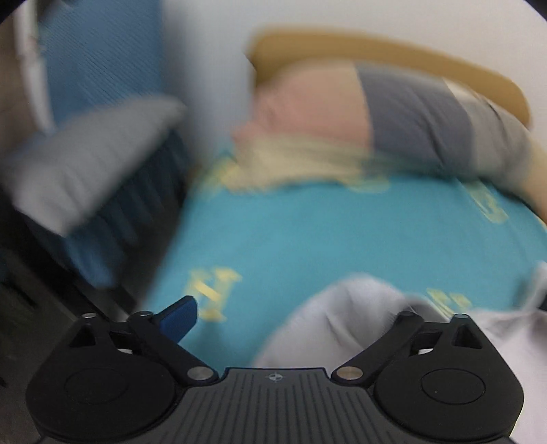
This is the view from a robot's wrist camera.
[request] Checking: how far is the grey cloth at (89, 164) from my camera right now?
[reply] Roughly 31.1 centimeters
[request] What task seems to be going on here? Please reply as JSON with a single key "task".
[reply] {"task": "handling a white cloth on a bed"}
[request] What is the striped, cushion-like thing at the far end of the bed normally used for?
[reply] It looks like a pillow, which is normally used to rest your head on while lying down.
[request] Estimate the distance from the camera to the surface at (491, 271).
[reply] Roughly 14.9 centimeters
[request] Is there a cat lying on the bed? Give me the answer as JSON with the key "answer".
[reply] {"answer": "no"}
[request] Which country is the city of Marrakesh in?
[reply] Marrakesh is in Morocco.
